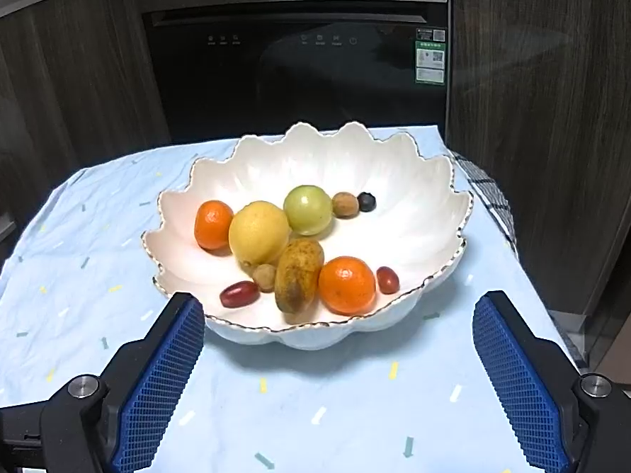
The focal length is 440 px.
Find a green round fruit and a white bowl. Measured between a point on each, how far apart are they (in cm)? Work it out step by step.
Green round fruit: pixel (305, 204), depth ≈ 39.9 cm
White bowl: pixel (411, 234), depth ≈ 40.0 cm
Gap in the image plane ≈ 10.2 cm
Depth gap = 40.0 − 39.9 = 0.1 cm
Distance = √(gap in the image plane² + depth gap²) = √(10.2² + 0.1²) = 10.2 cm
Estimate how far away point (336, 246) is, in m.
0.409
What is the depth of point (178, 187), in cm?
52.1
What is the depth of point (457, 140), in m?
0.658
